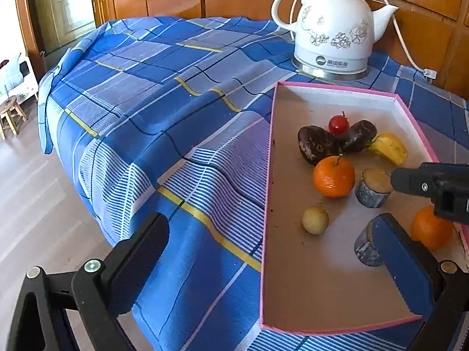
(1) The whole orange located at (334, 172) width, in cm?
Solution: Roughly 3.8 centimeters.
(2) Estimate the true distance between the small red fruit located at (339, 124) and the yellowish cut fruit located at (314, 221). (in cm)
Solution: Roughly 13.4 centimeters.
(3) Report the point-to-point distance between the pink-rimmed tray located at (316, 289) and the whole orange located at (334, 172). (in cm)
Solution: Roughly 9.8 centimeters.
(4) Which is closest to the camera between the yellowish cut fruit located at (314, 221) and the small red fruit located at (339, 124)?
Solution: The yellowish cut fruit.
